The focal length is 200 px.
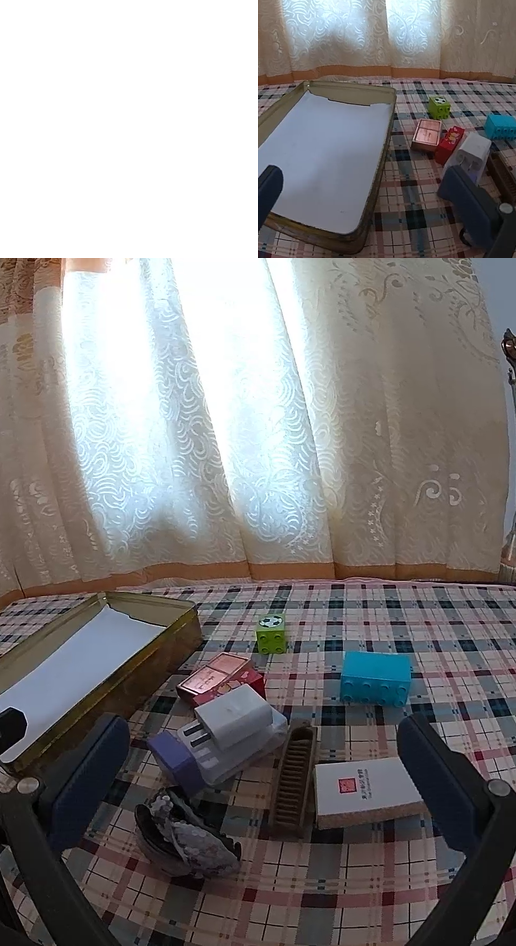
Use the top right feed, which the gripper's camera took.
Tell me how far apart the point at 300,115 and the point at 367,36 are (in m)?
0.266

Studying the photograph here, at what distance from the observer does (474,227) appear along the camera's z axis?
0.243ft

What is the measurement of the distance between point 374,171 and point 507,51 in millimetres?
582

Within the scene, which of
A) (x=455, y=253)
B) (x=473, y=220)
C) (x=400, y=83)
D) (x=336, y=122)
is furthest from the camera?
(x=400, y=83)

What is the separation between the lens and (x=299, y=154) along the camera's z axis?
0.863 feet

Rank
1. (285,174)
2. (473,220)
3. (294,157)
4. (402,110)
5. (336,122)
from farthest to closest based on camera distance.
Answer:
(402,110) > (336,122) > (294,157) > (285,174) > (473,220)

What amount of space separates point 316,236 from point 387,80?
1.474ft

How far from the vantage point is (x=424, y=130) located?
313 mm

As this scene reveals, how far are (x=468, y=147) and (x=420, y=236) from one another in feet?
0.401

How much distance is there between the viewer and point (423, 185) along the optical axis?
24.4 centimetres

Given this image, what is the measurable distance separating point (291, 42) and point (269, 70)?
11.3 cm

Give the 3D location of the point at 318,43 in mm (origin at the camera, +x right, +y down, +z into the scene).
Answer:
(-183, -231, 467)

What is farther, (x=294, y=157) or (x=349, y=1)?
(x=349, y=1)

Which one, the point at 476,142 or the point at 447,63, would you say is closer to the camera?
the point at 476,142

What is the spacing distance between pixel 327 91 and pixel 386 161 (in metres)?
0.208

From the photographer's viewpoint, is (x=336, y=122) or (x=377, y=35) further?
(x=377, y=35)

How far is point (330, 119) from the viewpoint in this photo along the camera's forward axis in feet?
1.122

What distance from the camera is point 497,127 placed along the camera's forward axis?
0.308 metres

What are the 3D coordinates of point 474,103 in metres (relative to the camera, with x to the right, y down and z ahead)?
(0.217, -0.058, 0.443)

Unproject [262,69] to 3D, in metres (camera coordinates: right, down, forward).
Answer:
(-0.359, -0.169, 0.463)

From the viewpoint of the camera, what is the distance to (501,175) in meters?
0.236

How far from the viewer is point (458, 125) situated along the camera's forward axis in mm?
360

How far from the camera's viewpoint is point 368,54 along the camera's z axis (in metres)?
0.489
